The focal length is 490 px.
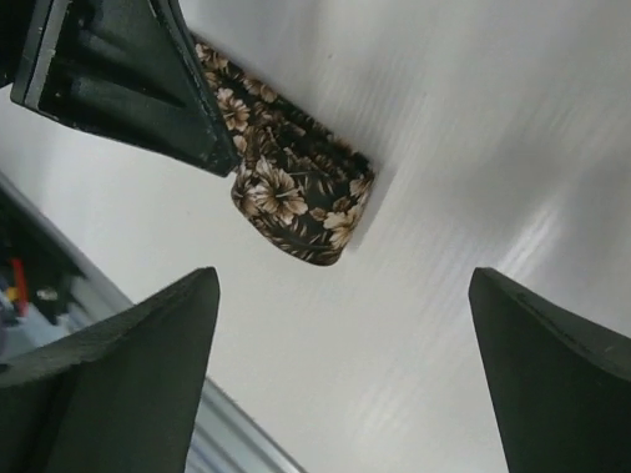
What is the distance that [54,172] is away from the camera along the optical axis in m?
0.44

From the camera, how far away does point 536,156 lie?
226 mm

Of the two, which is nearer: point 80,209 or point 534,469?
point 534,469

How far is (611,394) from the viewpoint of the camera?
0.07m

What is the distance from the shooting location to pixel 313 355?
307 mm

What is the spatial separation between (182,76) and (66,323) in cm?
32.8

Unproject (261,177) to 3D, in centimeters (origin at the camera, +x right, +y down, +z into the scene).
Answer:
(-2.8, -3.1, 26.1)

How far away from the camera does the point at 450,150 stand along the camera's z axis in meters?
0.25

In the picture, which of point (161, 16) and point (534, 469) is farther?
point (161, 16)

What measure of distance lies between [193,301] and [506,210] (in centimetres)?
16.7

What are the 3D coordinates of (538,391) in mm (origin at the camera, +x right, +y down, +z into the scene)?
(49, 34, 101)

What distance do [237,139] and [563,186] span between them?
17.2 cm

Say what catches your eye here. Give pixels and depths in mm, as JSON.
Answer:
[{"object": "roll", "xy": [301, 204], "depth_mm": 253}]

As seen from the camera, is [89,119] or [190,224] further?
[190,224]

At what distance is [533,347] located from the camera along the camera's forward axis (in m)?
0.10

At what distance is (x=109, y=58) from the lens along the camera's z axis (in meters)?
0.20

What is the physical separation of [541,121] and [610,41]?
4.3 cm

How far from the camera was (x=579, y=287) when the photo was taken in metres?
0.22
